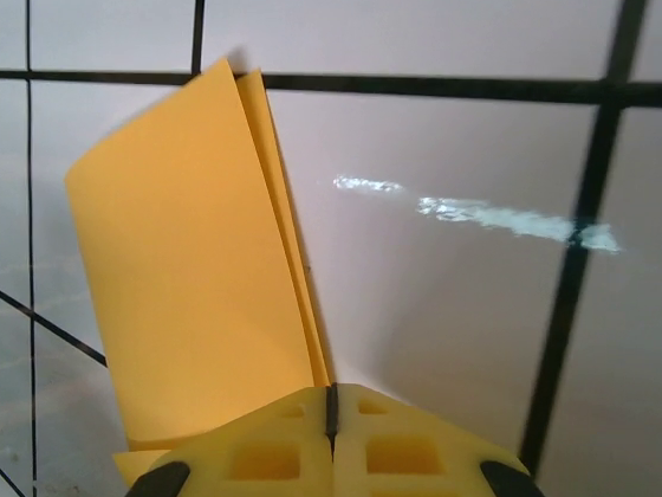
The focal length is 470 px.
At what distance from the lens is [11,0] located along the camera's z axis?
180 millimetres

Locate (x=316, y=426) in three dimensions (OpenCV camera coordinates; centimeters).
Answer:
(-0.2, 2.8, 7.3)

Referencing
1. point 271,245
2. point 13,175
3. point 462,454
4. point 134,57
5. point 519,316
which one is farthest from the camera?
point 13,175

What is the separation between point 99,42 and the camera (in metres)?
0.15

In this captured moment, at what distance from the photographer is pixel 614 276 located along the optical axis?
76mm

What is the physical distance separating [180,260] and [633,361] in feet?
0.37

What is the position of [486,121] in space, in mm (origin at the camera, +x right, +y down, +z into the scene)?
(28, -23, 85)

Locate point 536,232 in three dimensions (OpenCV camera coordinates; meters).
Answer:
(0.036, -0.003, 0.082)

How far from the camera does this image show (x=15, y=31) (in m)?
0.18

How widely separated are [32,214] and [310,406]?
0.17 meters

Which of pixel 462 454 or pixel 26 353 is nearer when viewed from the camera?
pixel 462 454

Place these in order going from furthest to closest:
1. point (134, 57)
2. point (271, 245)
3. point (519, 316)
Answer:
point (134, 57) > point (271, 245) > point (519, 316)

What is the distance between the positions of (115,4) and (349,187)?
0.339 feet

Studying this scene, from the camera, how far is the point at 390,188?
97mm

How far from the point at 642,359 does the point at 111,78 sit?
15.8 cm

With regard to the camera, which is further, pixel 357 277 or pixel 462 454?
pixel 357 277

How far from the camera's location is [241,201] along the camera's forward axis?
0.392 feet

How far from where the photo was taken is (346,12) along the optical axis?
98 mm

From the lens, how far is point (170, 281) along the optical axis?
0.14m

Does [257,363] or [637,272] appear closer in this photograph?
[637,272]

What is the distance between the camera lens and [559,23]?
76 millimetres

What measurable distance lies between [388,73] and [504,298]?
0.05 m

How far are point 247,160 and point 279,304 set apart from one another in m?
0.04
